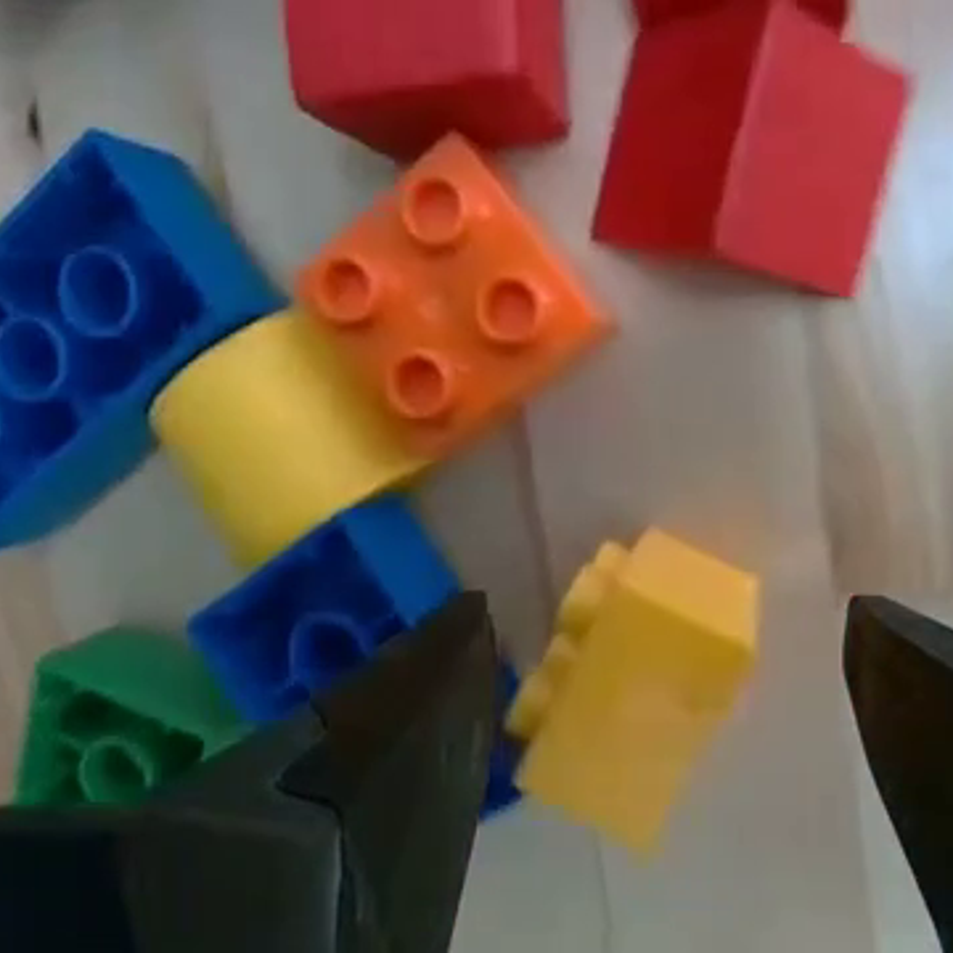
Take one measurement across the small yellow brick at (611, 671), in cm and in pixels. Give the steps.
Actual size ≈ 2.4 cm
Endpoints: (551, 641), (719, 725)
Size in pixels = √((719 - 551)² + (725 - 641)²) = 188 px
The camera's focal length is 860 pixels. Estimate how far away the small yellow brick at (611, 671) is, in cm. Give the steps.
Distance from the camera = focal length × actual size / size in pixels = 860 × 2.4 / 188 = 11.0 cm
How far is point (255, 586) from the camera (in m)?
0.123
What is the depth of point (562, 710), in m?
0.109
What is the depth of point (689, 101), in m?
0.111
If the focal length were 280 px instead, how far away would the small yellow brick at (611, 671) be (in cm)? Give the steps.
Distance from the camera = focal length × actual size / size in pixels = 280 × 2.4 / 188 = 3.6 cm
